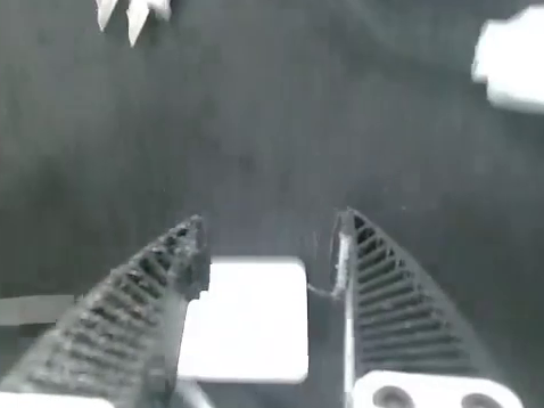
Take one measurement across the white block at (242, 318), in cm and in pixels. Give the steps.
True size ≈ 4.1 cm
Opposite edges: (242, 256), (242, 382)
Size in pixels = 382 − 256 = 126 px
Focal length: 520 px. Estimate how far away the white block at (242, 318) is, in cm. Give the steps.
Distance from the camera = focal length × true size ÷ size in pixels = 520 × 4.1 ÷ 126 = 16.9 cm
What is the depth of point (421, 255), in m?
0.180
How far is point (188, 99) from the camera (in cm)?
19.1
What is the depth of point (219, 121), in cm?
19.0
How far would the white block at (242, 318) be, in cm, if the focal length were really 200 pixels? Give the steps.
Distance from the camera = focal length × true size ÷ size in pixels = 200 × 4.1 ÷ 126 = 6.5 cm
